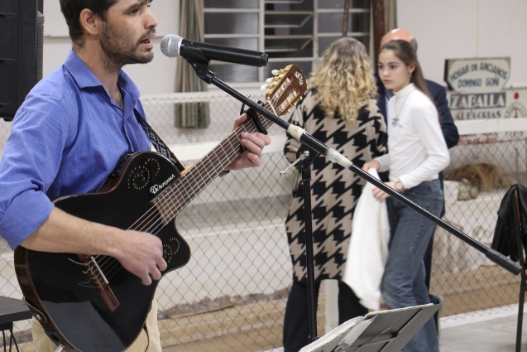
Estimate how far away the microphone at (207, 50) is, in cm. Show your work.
Edges: (160, 43), (266, 64)
True size across the view ≈ 31.0 cm
Size in pixels = √((266 - 160)² + (64 - 43)²) = 108 px
Focal length ≈ 780 px
Distance = focal length × true size / size in pixels = 780 × 31.0 / 108 = 223.9 cm
